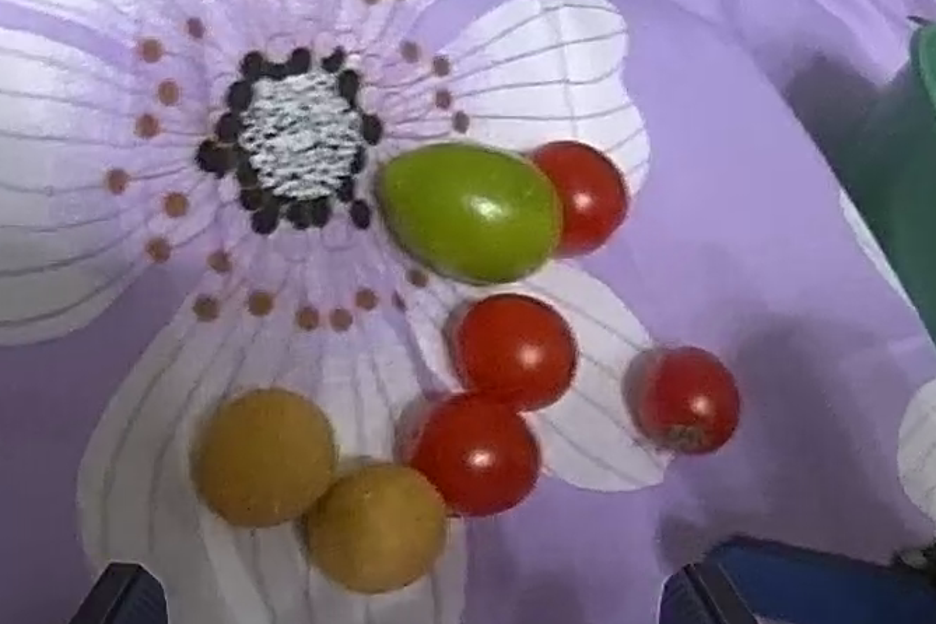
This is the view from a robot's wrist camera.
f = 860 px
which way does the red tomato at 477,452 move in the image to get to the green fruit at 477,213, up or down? Up.
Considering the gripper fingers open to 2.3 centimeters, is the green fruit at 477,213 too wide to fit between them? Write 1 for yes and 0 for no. 1
